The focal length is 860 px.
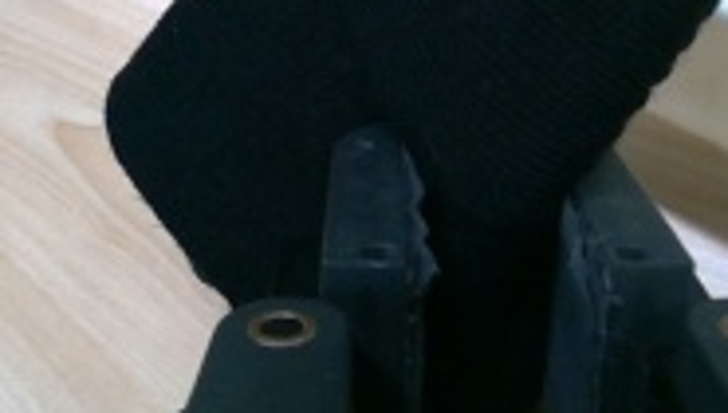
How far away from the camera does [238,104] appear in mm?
111

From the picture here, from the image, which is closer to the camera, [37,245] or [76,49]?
[37,245]

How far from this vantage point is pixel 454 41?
0.092 metres

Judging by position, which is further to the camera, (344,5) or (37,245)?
(37,245)

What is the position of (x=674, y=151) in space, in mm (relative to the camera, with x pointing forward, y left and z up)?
(214, -79, 14)

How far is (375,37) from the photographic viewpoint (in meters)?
0.097

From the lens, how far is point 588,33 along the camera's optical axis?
0.086 metres

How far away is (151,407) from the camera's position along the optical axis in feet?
0.774

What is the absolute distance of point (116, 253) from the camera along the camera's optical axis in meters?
0.255

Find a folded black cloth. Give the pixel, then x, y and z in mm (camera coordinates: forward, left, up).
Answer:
(446,1), at (92, -9, 22)

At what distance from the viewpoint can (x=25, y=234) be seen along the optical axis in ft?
0.875

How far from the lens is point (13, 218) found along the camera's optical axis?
0.270 m

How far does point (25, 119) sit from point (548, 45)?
0.233 metres

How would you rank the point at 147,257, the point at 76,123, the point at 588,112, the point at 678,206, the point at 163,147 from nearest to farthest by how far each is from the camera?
the point at 588,112
the point at 163,147
the point at 678,206
the point at 147,257
the point at 76,123

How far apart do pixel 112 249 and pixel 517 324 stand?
183 millimetres

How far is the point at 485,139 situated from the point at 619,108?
14 millimetres

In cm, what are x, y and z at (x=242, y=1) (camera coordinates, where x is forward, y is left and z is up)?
(10.6, 1.5, 2.6)

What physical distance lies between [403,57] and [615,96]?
2.4 cm
